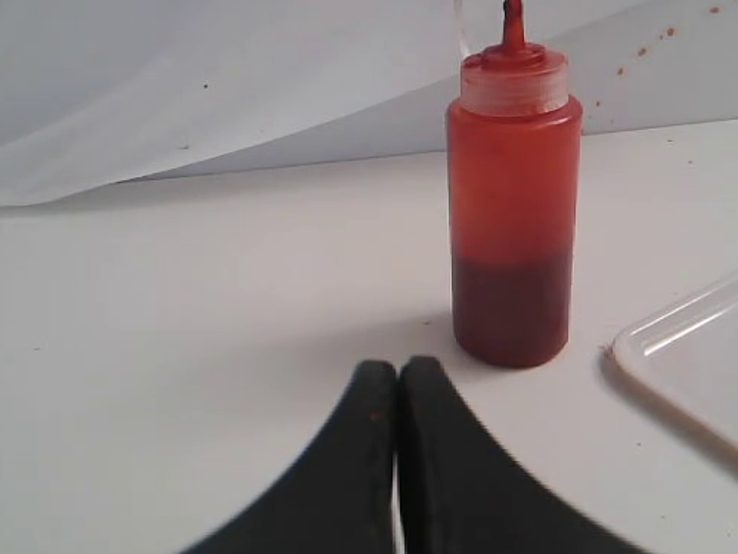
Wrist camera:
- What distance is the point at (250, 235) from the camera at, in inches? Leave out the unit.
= 22.3
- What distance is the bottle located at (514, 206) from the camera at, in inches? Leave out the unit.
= 14.1
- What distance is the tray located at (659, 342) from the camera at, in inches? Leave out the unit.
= 16.3
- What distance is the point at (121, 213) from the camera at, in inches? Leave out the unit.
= 24.5
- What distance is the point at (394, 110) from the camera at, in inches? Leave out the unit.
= 25.5
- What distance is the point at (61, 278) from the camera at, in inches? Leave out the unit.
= 21.0
